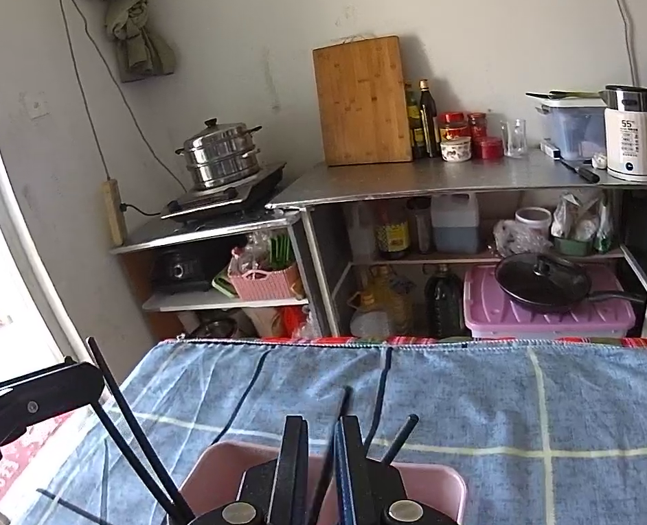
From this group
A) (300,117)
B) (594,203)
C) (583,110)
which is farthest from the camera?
(300,117)

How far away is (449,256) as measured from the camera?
4.619 feet

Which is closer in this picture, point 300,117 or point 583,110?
point 583,110

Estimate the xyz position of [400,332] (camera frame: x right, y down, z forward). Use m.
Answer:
(0.283, 0.253, 1.518)

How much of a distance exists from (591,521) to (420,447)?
6.73 inches

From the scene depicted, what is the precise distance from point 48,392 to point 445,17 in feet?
4.813

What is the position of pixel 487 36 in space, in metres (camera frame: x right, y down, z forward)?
(0.534, -0.767, 1.180)

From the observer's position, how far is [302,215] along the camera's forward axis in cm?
115.9

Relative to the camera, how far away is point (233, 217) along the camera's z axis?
1.243m

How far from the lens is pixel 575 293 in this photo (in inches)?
40.94

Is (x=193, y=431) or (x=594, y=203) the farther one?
(x=594, y=203)

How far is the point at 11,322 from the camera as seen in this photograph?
114.91 inches

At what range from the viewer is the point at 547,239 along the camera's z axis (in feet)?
4.094

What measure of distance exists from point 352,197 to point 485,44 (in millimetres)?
739

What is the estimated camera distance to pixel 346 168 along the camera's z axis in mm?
1420

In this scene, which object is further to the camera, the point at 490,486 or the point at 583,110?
the point at 583,110

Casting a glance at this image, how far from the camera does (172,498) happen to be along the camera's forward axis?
0.184 metres

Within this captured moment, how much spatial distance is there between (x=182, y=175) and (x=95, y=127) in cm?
48.6

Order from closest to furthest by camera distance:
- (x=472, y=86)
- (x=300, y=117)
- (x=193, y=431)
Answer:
(x=193, y=431) < (x=472, y=86) < (x=300, y=117)

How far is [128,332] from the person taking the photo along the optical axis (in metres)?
1.434

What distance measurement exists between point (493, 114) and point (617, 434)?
4.023 ft

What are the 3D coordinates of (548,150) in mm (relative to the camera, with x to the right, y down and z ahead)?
(692, -370, 1155)

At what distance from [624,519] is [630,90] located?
0.981 meters
